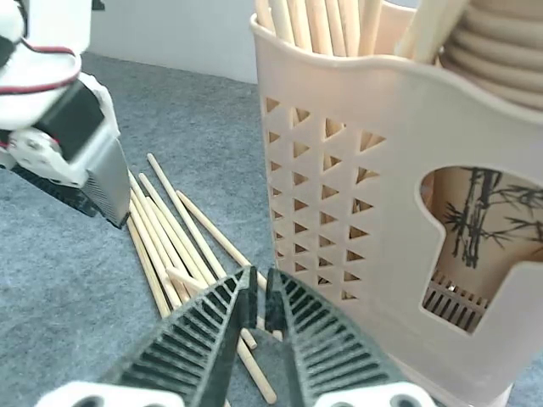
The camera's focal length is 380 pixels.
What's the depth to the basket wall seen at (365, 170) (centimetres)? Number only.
14.5
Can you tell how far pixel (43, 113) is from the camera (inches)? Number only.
6.2
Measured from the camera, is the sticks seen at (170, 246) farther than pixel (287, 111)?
Yes.
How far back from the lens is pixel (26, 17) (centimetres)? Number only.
15.7
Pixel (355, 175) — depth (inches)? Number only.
5.8
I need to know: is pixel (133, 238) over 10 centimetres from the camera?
Yes.
